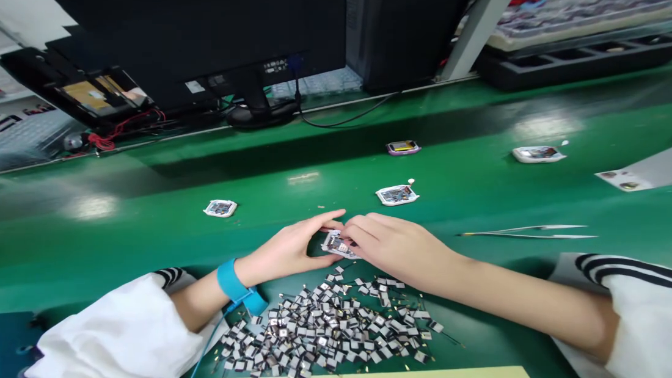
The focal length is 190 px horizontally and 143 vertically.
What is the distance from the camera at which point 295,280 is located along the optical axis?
0.664ft

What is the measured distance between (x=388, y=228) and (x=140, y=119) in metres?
0.719

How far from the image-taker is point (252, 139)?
514 mm

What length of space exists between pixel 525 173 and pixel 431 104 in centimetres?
39.5

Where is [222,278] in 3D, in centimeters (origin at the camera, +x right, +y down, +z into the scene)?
(-11.3, 11.9, 16.1)

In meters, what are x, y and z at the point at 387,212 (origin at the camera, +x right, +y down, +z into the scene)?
(0.070, 0.044, 0.279)

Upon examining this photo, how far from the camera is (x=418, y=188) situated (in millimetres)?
312

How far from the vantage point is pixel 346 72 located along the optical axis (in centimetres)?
55.6

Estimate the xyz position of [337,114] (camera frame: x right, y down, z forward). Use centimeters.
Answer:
(0.0, -24.1, 50.8)

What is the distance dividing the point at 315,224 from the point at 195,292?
0.149 metres

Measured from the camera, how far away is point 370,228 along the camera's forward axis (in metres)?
0.187

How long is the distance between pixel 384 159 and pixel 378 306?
0.937ft

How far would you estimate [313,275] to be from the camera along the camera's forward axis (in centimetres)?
20.7

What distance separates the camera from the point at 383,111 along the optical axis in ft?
1.561

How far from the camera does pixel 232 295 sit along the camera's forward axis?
0.160 meters

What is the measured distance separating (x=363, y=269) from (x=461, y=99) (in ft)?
1.997

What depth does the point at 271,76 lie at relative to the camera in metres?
0.451
